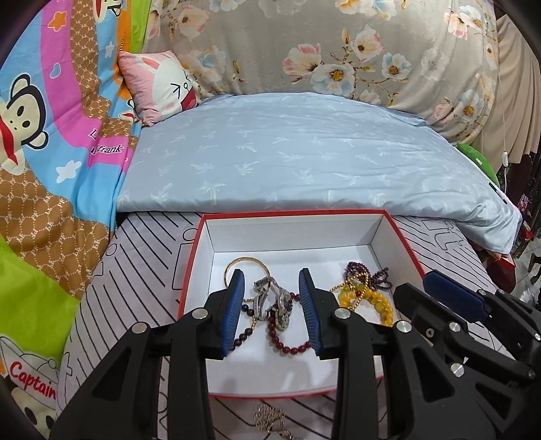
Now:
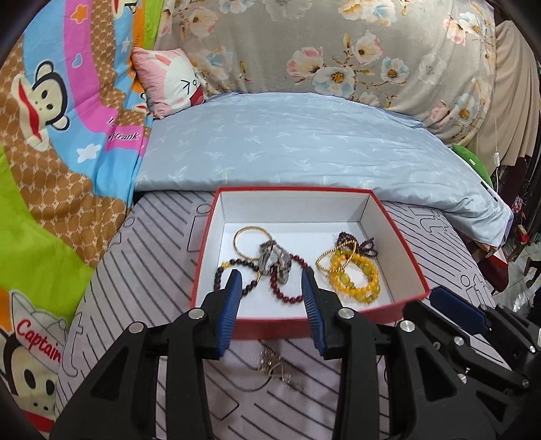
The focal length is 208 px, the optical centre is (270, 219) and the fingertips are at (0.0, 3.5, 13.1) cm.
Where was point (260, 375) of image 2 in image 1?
[259, 431]
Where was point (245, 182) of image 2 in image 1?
[236, 203]
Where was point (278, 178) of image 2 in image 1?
[276, 196]
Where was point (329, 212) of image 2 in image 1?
[335, 236]
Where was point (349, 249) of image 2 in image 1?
[360, 283]
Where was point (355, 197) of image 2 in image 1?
[366, 219]
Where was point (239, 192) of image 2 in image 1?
[227, 219]
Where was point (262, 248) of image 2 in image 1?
[258, 287]
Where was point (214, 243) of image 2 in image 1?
[200, 280]
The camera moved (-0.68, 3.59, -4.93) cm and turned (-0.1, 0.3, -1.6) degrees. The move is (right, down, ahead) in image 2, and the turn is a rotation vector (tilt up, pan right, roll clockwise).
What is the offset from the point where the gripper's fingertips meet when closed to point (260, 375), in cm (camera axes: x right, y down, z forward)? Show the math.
Match in image 1: (259, 431)
Lens distortion: too large to triangulate
Depth ≈ 15.9 cm
Right of the camera ≈ -0.9 cm
Down from the camera ≈ 15.0 cm
From the fingertips = (right, down, depth) - fingertips = (-0.9, 15.0, 15.9) - (0.0, 3.5, 13.1) = (-0.9, 11.5, 2.8) cm
Would closing now pinch that exact spot? no
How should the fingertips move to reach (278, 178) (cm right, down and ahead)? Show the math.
Match in image 1: (276, 196)
Lens distortion: small
Without the rotation = (276, 196) rotated by (0.1, -0.3, 1.6) degrees = (276, 196)
Shift in y = 196 - 178 = 18 px
Pixels from centre = 196 - 219 = -23 px
Depth = (focal length · move down - pixels from centre · move ahead) / shift = (208 · 3.59 - (-23) · (-4.93)) / 18 = (746.72 - 113.39) / 18 = 633.33 / 18 = 35.2 cm
Right of the camera = (x - centre x) · depth / focal length = (278 - 270) · 35.2 / 208 = 1.4 cm
Down from the camera = (y - centre y) · depth / focal length = (178 - 219) · 35.2 / 208 = -6.9 cm
From the fingertips = (right, down, depth) - fingertips = (1.4, -6.9, 35.2) - (0.0, 3.5, 13.1) = (1.4, -10.4, 22.1) cm
Would closing now pinch that exact spot? no
